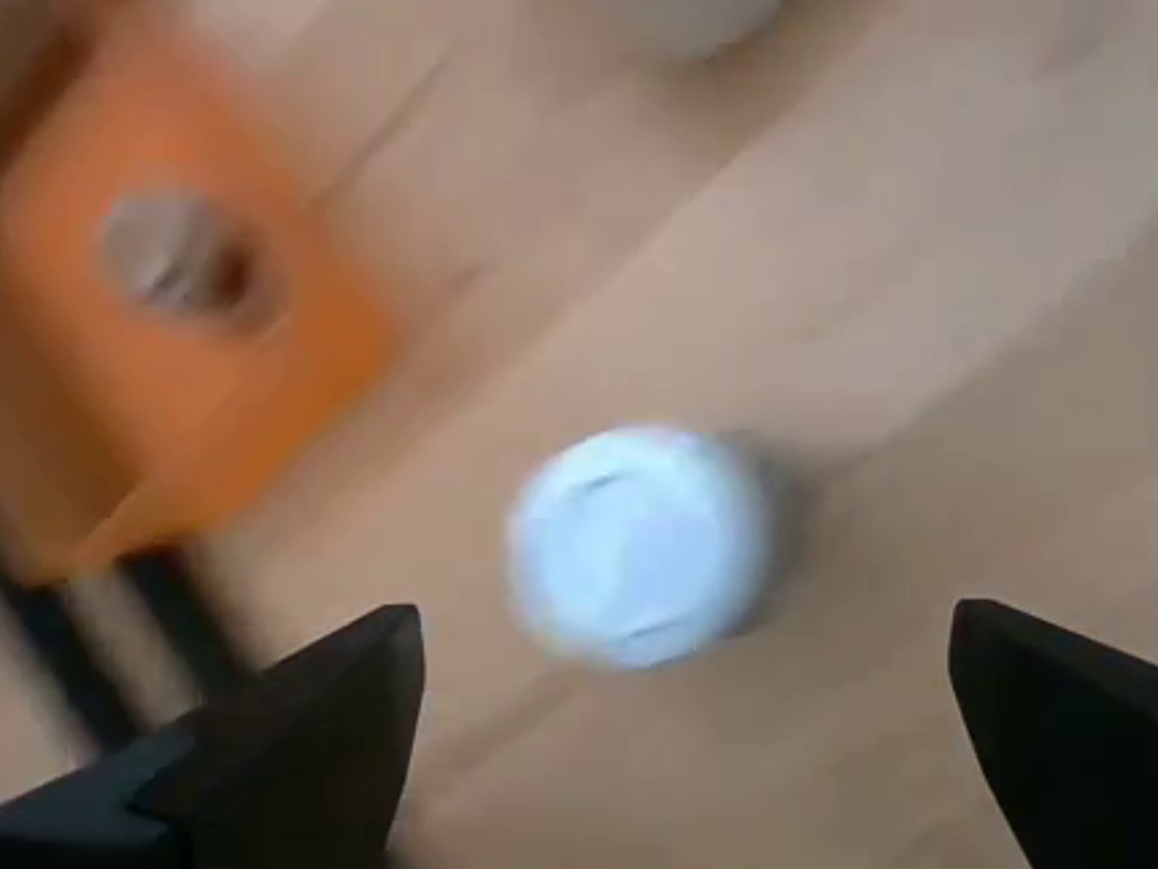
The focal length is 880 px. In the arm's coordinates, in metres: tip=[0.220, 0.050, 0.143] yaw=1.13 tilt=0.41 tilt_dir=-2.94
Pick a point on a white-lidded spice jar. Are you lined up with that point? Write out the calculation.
White-lidded spice jar: pixel (638, 543)
Spot straight below the gripper: (720, 595)
Gap right in the image ≈ -0.015 m
Gap up in the image ≈ 0.009 m
Image right, in the arm's axes = (cos(yaw), sin(yaw)) = (cos(1.13), sin(1.13)) = (0.427, 0.904)
Image up, in the arm's axes = (-sin(yaw), cos(yaw)) = (-0.904, 0.427)
Move = gap right × image right + gap up × image up = -0.015 × (0.427, 0.904) + 0.009 × (-0.904, 0.427) = (-0.015, -0.010) m
New position = tip + move = (0.220, 0.050) + (-0.015, -0.010) = (0.205, 0.040) m
Distance to move = √((-0.015)² + (-0.010)²) = 0.018 m
Lined up (within 0.02 m)? 0.018 < 0.02, so yes
